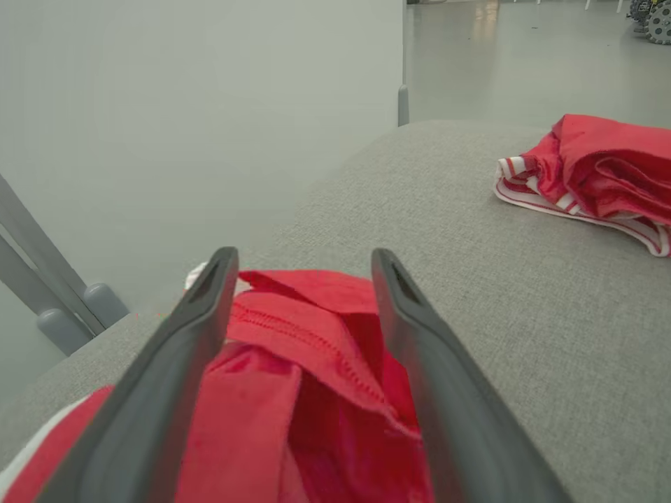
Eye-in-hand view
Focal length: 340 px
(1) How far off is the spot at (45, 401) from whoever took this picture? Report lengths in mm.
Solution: Looks like 220 mm.
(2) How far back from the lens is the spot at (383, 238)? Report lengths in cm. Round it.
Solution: Roughly 32 cm from the viewpoint.
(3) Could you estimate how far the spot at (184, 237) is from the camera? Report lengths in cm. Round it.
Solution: It's roughly 61 cm from the lens.
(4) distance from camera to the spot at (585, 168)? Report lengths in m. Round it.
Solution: 0.28 m or so.
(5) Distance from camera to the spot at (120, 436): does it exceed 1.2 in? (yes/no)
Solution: Yes.
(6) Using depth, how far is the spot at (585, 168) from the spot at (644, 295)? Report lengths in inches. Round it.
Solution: About 4 in apart.
